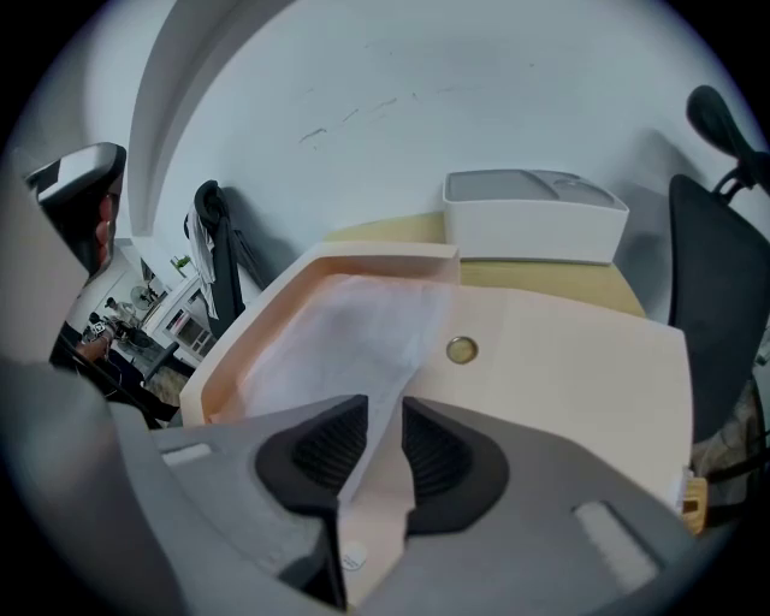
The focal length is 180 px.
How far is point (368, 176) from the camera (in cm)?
37.4
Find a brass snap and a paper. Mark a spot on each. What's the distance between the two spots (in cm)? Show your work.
Brass snap: at (461, 349), depth ≈ 16.5 cm
Paper: at (337, 349), depth ≈ 20.6 cm
Difference in the image plane ≈ 13.0 cm
Depth difference = 20.6 − 16.5 = 4.1 cm
Total distance = √(difference in the image plane² + depth difference²) = √(13.0² + 4.1²) = 13.6 cm
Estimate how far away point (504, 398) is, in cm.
12.5
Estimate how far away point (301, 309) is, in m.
0.259
